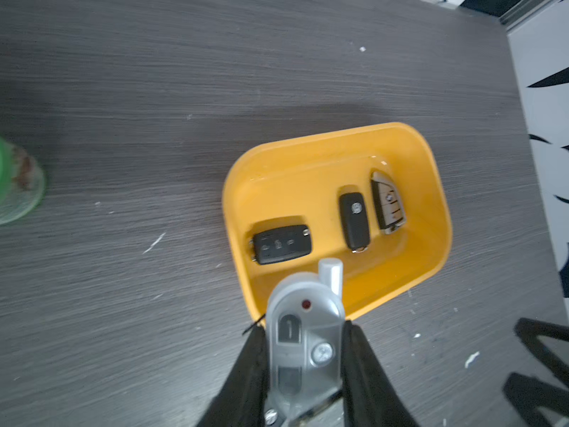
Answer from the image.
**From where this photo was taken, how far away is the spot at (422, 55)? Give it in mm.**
378 millimetres

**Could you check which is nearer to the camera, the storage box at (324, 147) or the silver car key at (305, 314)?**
the silver car key

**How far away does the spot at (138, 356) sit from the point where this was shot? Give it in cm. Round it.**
22 centimetres

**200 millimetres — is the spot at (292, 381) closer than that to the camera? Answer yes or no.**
yes

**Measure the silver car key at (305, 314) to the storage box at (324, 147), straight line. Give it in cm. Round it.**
20 centimetres

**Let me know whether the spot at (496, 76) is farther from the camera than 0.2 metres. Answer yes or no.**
yes

